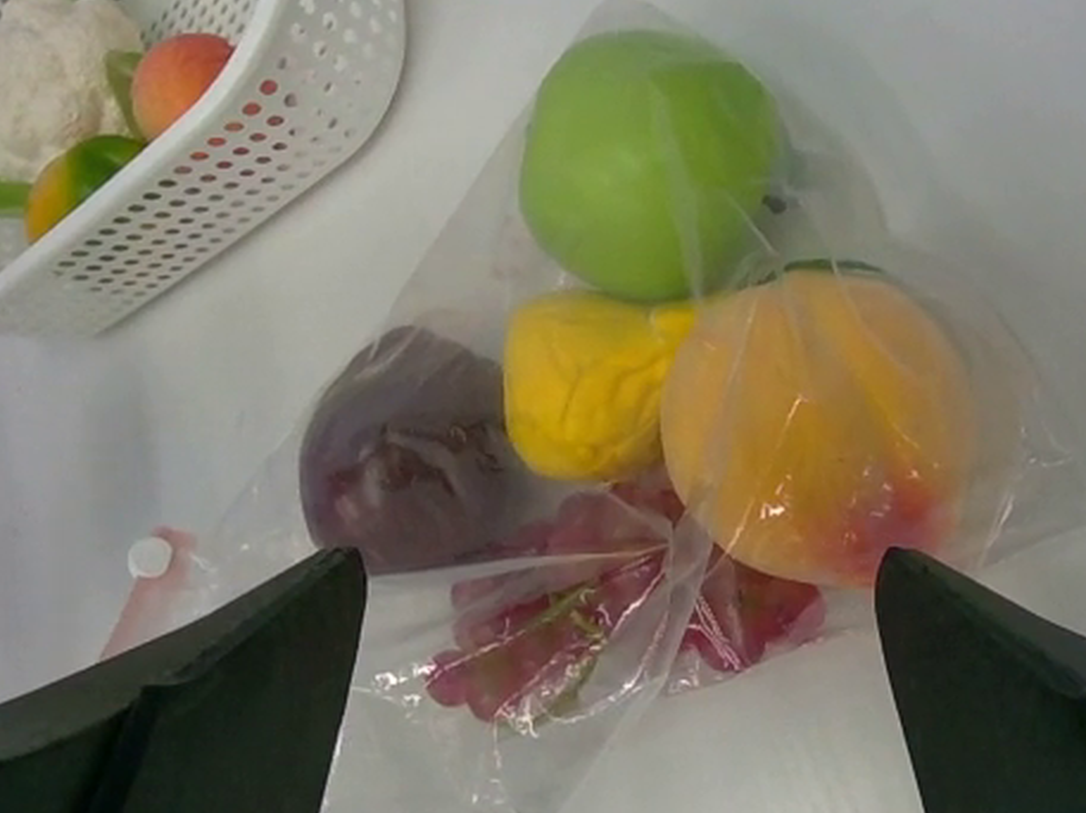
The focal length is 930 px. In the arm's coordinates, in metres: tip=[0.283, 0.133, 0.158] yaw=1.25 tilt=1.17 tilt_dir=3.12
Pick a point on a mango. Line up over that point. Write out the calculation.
Mango: at (816, 407)
Going straight down, the gripper lands at: (825, 594)
Offset right in the image ≈ 0.007 m
Offset up in the image ≈ 0.040 m
Image right, in the arm's axes = (cos(yaw), sin(yaw)) = (cos(1.25), sin(1.25)) = (0.315, 0.949)
Image up, in the arm's axes = (-sin(yaw), cos(yaw)) = (-0.949, 0.315)
Move = offset right × image right + offset up × image up = 0.007 × (0.315, 0.949) + 0.040 × (-0.949, 0.315) = (-0.036, 0.019) m
New position = tip + move = (0.283, 0.133) + (-0.036, 0.019) = (0.247, 0.152) m
Distance to move = √((-0.036)² + 0.019²) = 0.041 m
Lined up before the move (within 0.02 m)? 0.041 ≥ 0.02, so no
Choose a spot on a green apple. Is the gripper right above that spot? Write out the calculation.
Green apple: at (652, 150)
Going straight down, the gripper lands at: (825, 594)
Offset right in the image ≈ -0.037 m
Offset up in the image ≈ 0.118 m
Image right, in the arm's axes = (cos(yaw), sin(yaw)) = (cos(1.25), sin(1.25)) = (0.315, 0.949)
Image up, in the arm's axes = (-sin(yaw), cos(yaw)) = (-0.949, 0.315)
Move = offset right × image right + offset up × image up = -0.037 × (0.315, 0.949) + 0.118 × (-0.949, 0.315) = (-0.124, 0.002) m
New position = tip + move = (0.283, 0.133) + (-0.124, 0.002) = (0.159, 0.135) m
Distance to move = √((-0.124)² + 0.002²) = 0.124 m
Lined up (within 0.02 m)? 0.124 ≥ 0.02, so no
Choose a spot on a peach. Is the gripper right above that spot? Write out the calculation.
Peach: at (177, 72)
Going straight down, the gripper lands at: (825, 594)
Offset right in the image ≈ -0.286 m
Offset up in the image ≈ 0.238 m
Image right, in the arm's axes = (cos(yaw), sin(yaw)) = (cos(1.25), sin(1.25)) = (0.315, 0.949)
Image up, in the arm's axes = (-sin(yaw), cos(yaw)) = (-0.949, 0.315)
Move = offset right × image right + offset up × image up = -0.286 × (0.315, 0.949) + 0.238 × (-0.949, 0.315) = (-0.316, -0.196) m
New position = tip + move = (0.283, 0.133) + (-0.316, -0.196) = (-0.033, -0.063) m
Distance to move = √((-0.316)² + (-0.196)²) = 0.372 m
Lined up (within 0.02 m)? 0.372 ≥ 0.02, so no
